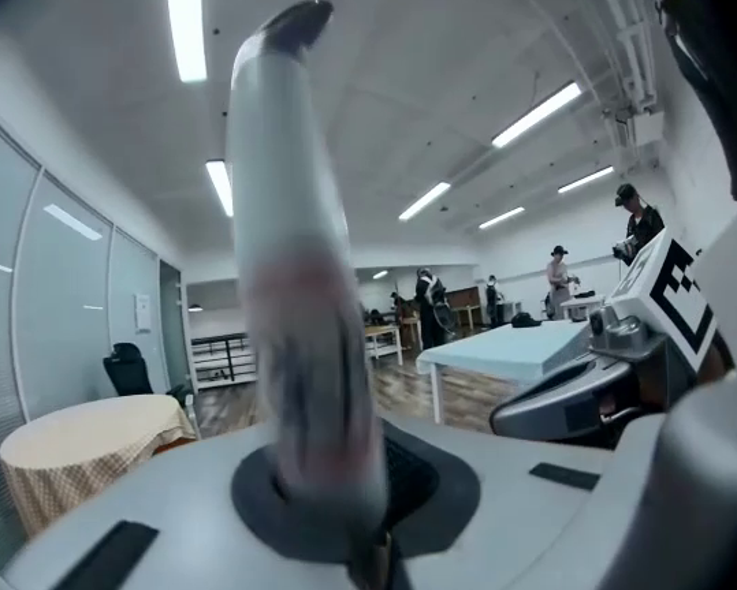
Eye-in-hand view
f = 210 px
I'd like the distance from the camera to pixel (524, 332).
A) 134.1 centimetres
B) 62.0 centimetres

A

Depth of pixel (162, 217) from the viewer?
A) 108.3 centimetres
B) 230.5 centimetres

B

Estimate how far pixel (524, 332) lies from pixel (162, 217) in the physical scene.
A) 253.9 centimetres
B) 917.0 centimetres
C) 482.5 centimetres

C

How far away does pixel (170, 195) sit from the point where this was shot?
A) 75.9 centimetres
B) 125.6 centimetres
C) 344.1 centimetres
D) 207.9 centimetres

D

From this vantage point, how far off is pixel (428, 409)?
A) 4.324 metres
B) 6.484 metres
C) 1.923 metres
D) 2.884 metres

C

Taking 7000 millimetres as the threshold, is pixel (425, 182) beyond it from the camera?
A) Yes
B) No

B

